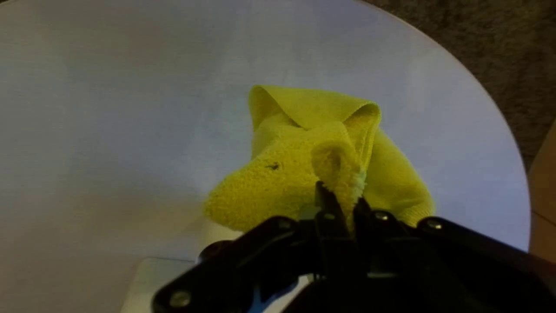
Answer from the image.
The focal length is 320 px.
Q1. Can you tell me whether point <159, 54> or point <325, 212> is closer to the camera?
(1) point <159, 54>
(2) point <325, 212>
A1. 2

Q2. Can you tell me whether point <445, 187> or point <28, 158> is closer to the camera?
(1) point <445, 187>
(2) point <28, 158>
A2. 2

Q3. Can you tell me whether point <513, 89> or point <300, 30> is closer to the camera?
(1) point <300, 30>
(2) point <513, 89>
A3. 1

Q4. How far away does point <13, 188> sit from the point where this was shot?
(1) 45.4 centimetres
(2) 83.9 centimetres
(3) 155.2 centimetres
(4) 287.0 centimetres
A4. 1

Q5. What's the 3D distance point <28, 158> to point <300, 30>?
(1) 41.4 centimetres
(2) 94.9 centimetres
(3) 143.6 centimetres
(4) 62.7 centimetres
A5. 1

